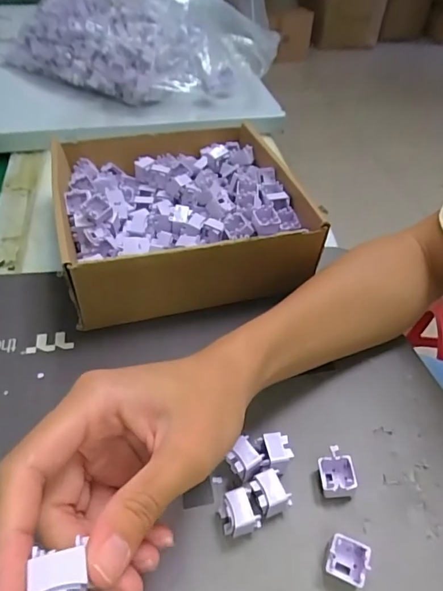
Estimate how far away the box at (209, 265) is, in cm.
41.9
